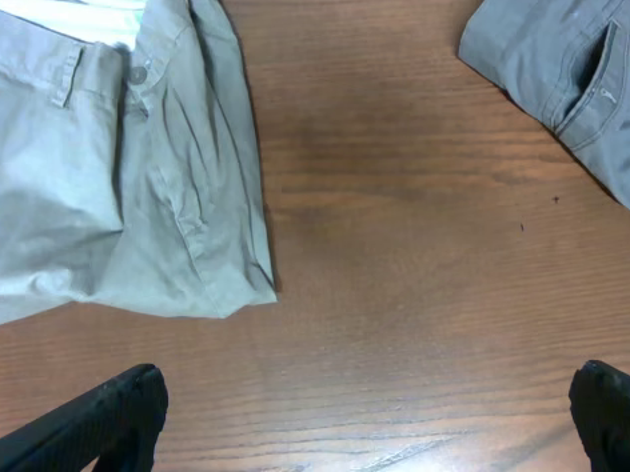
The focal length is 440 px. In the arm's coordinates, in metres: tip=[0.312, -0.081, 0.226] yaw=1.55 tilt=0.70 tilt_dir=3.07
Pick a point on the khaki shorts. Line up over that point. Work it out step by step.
Khaki shorts: pixel (102, 203)
Going straight down, the gripper lands at: (355, 353)
Gap right in the image ≈ -0.183 m
Gap up in the image ≈ 0.103 m
Image right, in the arm's axes = (cos(yaw), sin(yaw)) = (cos(1.55), sin(1.55)) = (0.021, 1.000)
Image up, in the arm's axes = (-sin(yaw), cos(yaw)) = (-1.000, 0.021)
Move = gap right · image right + gap up · image up = -0.183 · (0.021, 1.000) + 0.103 · (-1.000, 0.021) = (-0.107, -0.181) m
Goal = tip + move = (0.312, -0.081) + (-0.107, -0.181) = (0.205, -0.262) m
Length of the move = √((-0.107)² + (-0.181)²) = 0.210 m
Already lined up (within 0.02 m)? 0.210 ≥ 0.02, so no
